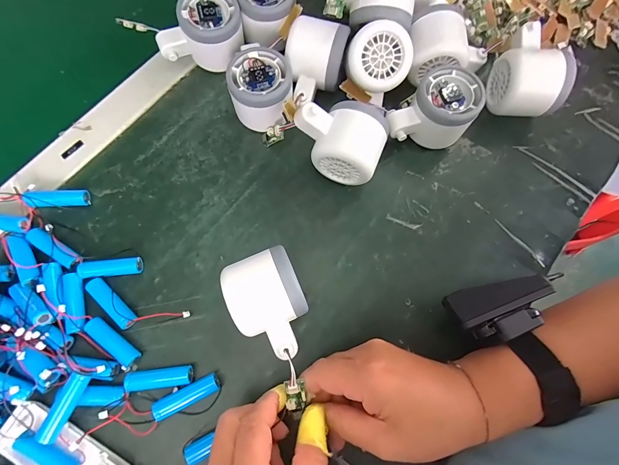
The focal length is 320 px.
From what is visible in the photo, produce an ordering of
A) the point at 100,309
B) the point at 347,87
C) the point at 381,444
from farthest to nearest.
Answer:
1. the point at 347,87
2. the point at 100,309
3. the point at 381,444

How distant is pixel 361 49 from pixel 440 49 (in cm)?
7.8

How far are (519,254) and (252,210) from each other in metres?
0.253

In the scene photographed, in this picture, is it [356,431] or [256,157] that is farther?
[256,157]

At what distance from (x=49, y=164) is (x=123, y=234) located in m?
0.106

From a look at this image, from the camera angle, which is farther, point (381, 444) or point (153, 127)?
point (153, 127)

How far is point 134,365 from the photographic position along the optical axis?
10.58 inches

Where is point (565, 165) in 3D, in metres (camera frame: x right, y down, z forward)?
(0.255, -0.066, 0.321)

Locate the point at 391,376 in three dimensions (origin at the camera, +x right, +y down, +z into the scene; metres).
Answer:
(0.053, 0.093, 0.209)

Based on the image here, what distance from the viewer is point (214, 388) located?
256mm

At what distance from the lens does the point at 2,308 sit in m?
0.265

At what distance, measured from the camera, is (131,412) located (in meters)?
0.256

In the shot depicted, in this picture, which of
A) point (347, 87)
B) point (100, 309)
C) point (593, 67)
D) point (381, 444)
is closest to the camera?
point (381, 444)

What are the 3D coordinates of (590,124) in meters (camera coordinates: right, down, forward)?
(0.294, -0.113, 0.337)

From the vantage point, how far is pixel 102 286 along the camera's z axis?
0.280 m

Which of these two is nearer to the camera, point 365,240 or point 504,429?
point 504,429

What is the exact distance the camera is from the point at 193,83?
343 mm

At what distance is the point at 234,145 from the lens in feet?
1.077

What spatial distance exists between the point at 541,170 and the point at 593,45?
0.575 ft

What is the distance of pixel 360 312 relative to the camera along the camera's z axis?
0.286 meters

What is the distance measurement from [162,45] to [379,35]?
20.8 cm

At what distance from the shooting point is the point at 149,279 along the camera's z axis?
0.948 feet

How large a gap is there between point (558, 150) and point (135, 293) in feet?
1.414
